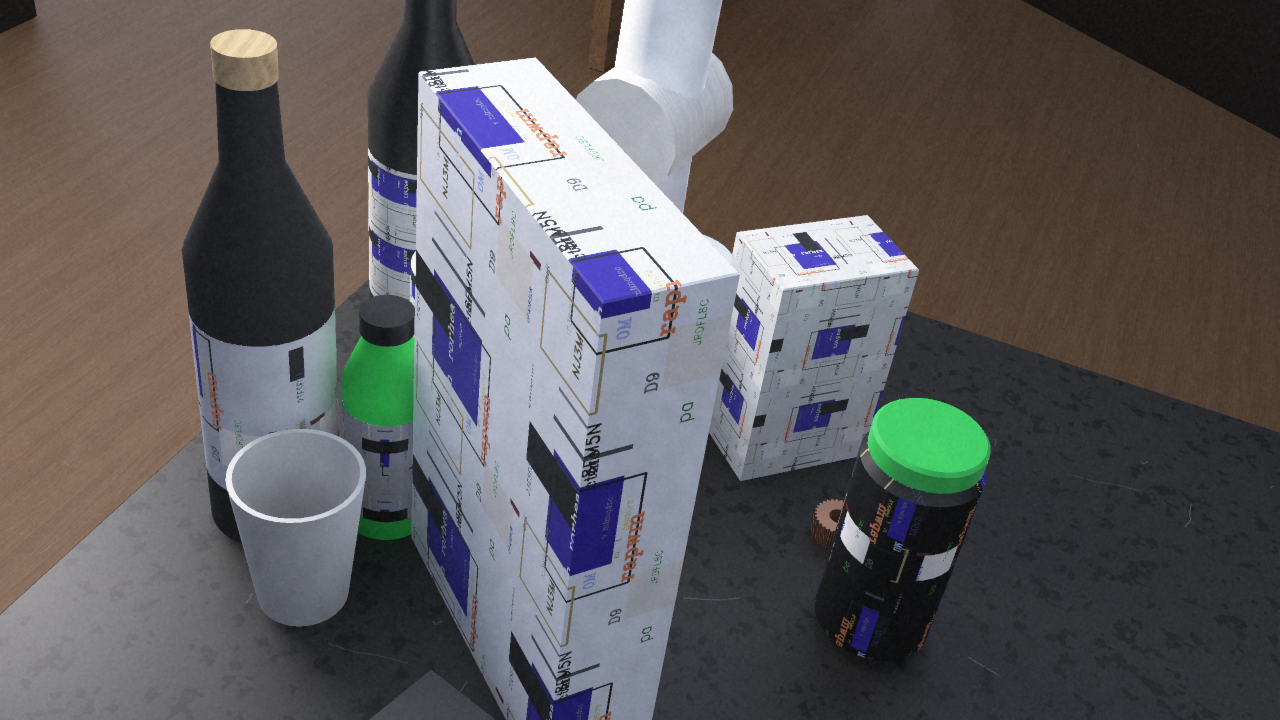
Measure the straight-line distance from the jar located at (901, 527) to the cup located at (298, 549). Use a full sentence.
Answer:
The distance separating the jar located at (901, 527) and the cup located at (298, 549) is roughly 0.314 m.
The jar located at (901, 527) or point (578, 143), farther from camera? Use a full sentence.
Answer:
Of the jar located at (901, 527) and point (578, 143), the more distant from the viewpoint is the jar located at (901, 527).
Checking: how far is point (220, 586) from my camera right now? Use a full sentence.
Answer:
From where the picture was taken, point (220, 586) is about 0.754 m away.
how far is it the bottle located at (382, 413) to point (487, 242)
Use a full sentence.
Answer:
The distance from the bottle located at (382, 413) to point (487, 242) is 0.191 m.
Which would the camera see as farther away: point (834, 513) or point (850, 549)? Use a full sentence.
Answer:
Of point (834, 513) and point (850, 549), the one sitting further away is point (834, 513).
